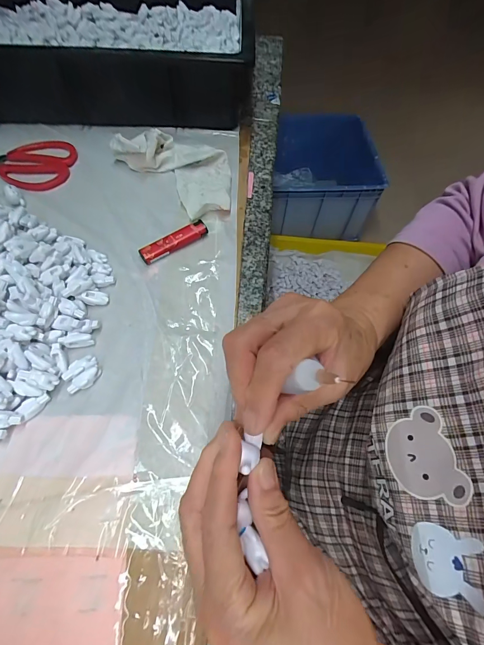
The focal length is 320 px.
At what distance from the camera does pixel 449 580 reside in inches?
6.48

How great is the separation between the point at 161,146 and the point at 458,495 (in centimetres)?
44.6

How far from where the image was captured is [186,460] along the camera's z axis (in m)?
0.25

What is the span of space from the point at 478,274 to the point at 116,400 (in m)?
0.27

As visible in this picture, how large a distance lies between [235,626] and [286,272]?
1177mm

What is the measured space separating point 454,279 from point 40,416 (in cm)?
32.2

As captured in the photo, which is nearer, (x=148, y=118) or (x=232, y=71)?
(x=232, y=71)

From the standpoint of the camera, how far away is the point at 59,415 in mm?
263

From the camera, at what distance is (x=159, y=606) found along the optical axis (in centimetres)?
20.8

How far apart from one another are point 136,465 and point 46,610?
9.5 cm

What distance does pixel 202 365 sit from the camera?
28.5 cm

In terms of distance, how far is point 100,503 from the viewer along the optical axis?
0.23 m

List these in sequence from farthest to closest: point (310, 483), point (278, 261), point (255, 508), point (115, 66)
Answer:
point (278, 261) > point (115, 66) > point (310, 483) > point (255, 508)

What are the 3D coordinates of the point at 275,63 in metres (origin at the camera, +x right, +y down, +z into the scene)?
(0.060, -0.460, 0.577)

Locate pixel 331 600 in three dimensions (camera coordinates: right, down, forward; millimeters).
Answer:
(41, 129, 150)

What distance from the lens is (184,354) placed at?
0.948ft

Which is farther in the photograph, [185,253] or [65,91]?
[65,91]

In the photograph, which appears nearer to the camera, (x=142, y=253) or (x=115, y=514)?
(x=115, y=514)

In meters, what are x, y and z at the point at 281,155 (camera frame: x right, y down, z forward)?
(0.172, -0.722, 1.400)

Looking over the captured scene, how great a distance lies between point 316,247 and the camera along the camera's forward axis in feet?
4.09

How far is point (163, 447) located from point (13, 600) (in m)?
0.12

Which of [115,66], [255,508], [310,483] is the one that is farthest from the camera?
[115,66]

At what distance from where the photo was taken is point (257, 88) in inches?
21.09
